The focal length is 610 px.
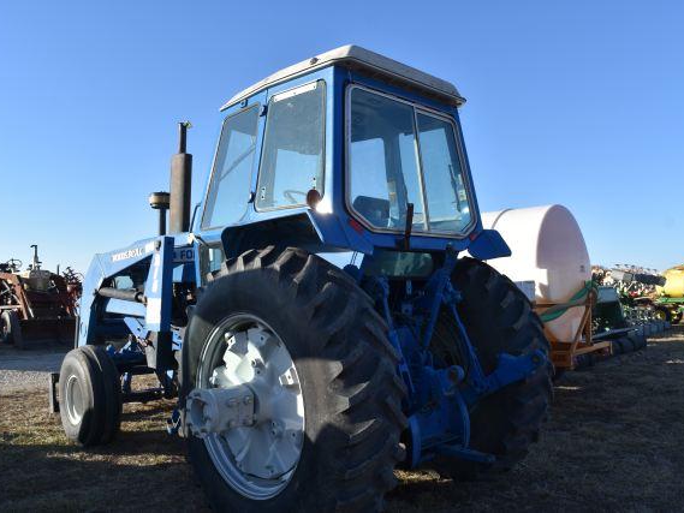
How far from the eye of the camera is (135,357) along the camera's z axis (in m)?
5.67

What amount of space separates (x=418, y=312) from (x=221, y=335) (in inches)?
47.7

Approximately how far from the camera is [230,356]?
356 centimetres

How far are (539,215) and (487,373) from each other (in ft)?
15.6

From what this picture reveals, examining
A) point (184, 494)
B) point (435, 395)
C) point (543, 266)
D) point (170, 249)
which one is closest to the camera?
point (435, 395)

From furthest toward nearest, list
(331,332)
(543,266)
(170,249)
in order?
(543,266)
(170,249)
(331,332)

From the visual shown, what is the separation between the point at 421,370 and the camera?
11.3ft

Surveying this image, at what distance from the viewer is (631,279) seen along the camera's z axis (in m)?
14.2

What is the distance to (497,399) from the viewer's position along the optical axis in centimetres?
387

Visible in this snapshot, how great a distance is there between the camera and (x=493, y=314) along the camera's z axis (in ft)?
13.1

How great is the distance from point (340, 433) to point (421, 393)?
79 centimetres

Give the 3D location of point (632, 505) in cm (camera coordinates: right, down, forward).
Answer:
(177, 152, 366)

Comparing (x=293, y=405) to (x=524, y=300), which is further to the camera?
(x=524, y=300)

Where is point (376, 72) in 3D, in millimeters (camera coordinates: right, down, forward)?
(213, -1121, 3690)

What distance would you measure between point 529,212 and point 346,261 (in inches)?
227

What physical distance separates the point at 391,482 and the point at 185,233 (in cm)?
295

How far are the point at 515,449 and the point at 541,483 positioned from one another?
18.7 inches

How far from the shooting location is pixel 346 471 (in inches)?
106

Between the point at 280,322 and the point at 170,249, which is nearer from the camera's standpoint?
the point at 280,322

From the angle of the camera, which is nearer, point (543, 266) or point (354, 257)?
point (354, 257)

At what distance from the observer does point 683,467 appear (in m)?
4.41

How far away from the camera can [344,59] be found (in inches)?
137

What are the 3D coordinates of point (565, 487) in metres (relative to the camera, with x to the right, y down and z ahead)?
(1.48, 1.53, 3.98)
